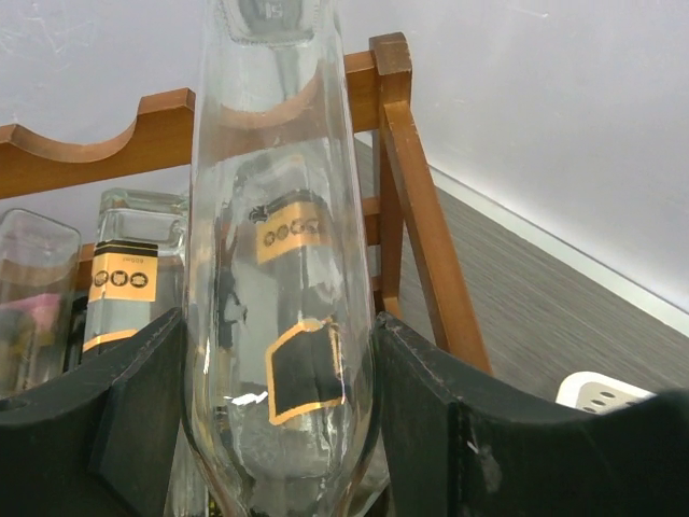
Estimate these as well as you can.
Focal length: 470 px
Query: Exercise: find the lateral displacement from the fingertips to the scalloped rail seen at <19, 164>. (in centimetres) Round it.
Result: 14 cm left.
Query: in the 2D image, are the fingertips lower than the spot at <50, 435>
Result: No.
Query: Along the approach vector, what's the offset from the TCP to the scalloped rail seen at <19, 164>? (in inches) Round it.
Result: 5 in.
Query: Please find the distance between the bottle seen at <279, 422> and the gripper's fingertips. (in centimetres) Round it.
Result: 4 cm.
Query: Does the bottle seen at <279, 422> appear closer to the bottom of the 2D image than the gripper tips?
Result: Yes.
